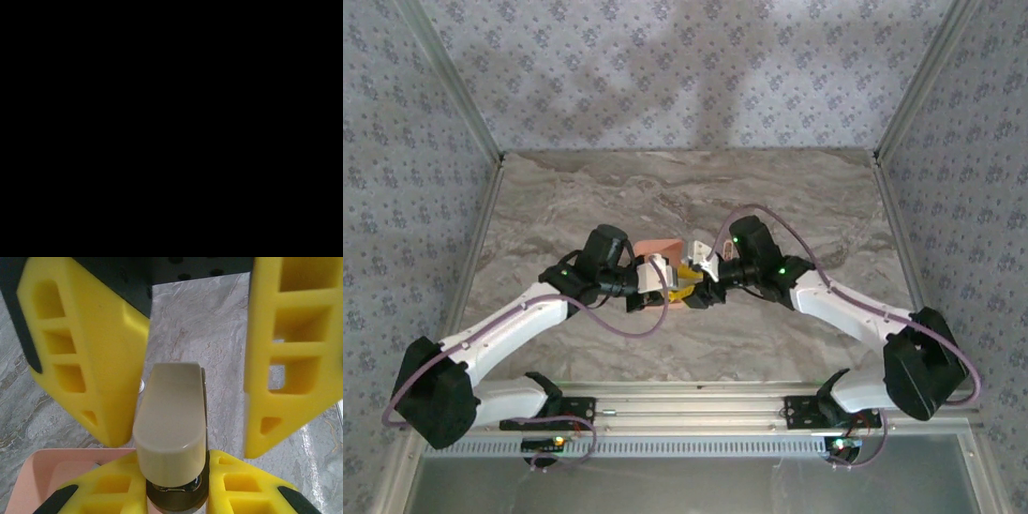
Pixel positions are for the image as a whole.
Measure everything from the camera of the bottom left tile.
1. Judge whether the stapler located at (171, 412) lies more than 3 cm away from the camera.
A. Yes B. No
A
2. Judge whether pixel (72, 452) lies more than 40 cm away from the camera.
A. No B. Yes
A
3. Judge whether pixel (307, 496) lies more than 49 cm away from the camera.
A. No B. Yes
A
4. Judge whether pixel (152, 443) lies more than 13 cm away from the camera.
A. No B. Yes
A
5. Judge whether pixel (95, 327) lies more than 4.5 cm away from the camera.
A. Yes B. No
A
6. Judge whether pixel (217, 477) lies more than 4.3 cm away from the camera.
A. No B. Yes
B
